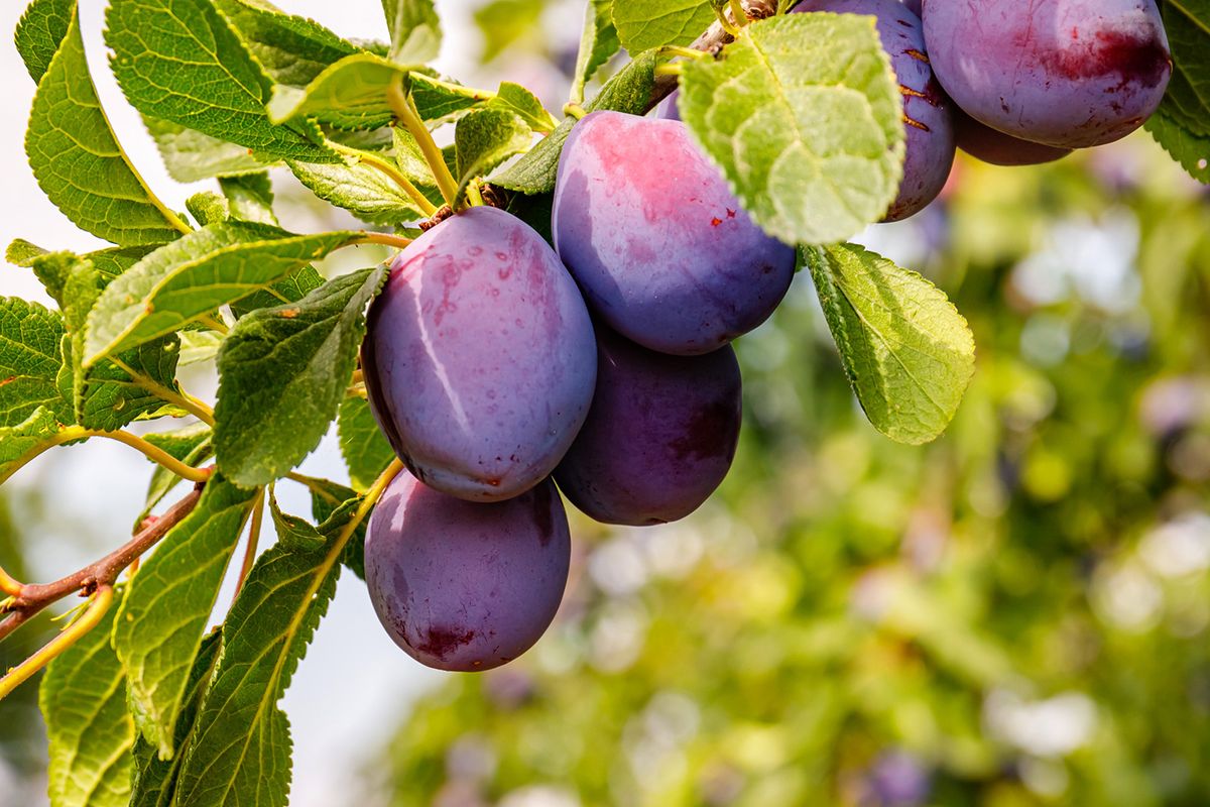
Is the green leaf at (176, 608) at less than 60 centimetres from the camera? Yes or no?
yes
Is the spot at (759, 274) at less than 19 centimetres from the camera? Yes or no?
no
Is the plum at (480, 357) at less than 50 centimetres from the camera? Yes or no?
yes
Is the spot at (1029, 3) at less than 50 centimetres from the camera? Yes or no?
yes
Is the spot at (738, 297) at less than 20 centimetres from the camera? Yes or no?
no
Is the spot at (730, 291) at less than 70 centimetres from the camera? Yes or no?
yes
